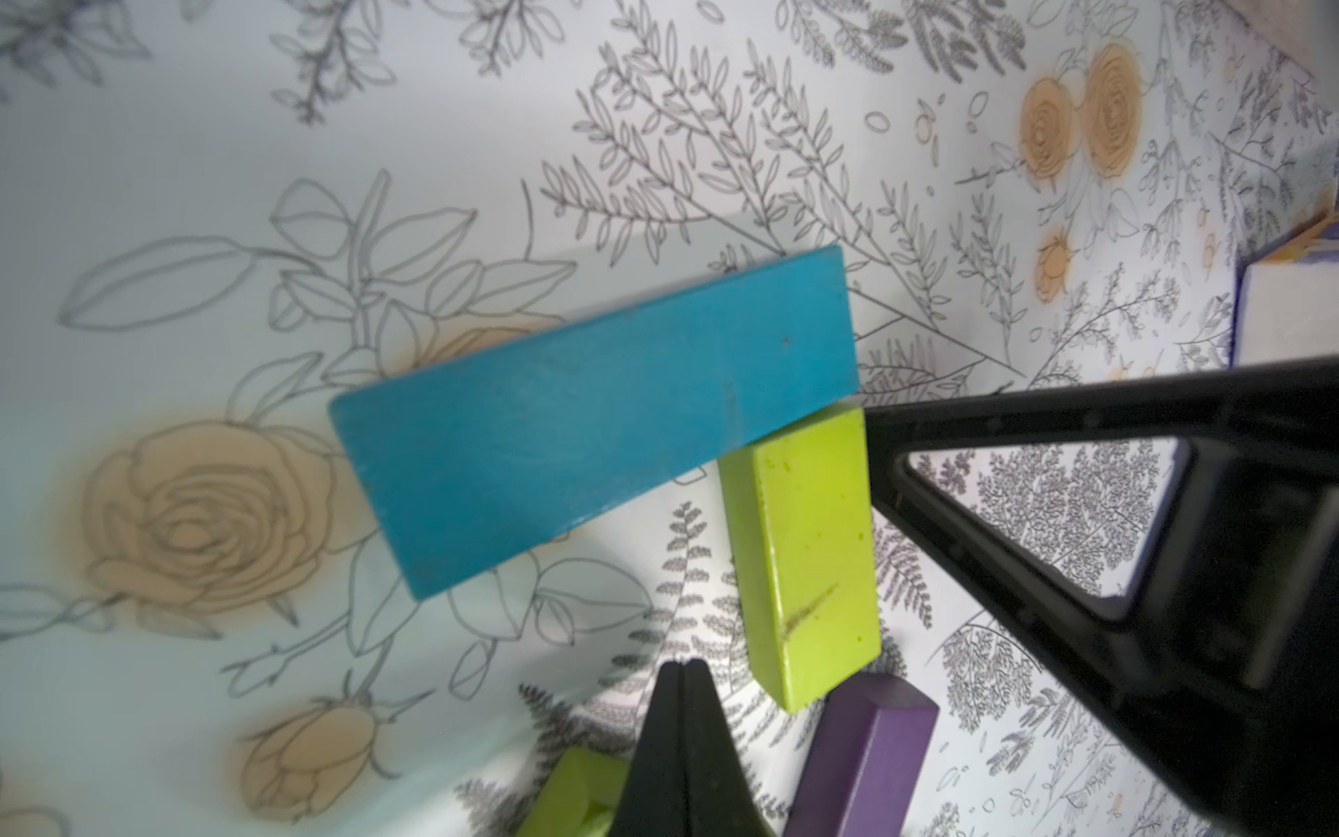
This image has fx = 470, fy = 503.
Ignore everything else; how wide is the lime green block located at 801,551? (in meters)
I'd estimate 0.032 meters.
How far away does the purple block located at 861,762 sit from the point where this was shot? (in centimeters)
It's 11.8 centimeters away.
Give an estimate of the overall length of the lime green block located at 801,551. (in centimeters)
About 5.9 centimeters.
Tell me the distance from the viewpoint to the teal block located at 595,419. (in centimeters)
About 7.4 centimeters from the camera.
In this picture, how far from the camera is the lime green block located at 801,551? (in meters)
The lime green block located at 801,551 sits about 0.098 meters away.
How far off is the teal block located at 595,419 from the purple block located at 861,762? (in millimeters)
It comes to 110 millimeters.
